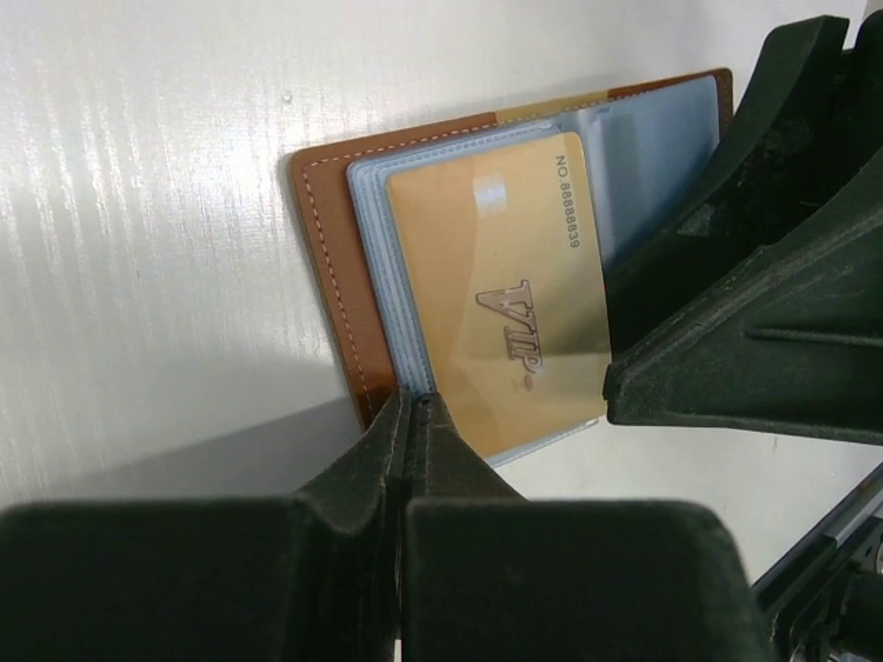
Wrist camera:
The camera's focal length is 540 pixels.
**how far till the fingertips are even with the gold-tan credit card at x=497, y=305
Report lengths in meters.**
That'd be 0.020m.

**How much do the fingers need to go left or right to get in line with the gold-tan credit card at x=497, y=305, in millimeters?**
That's 21mm to the right.

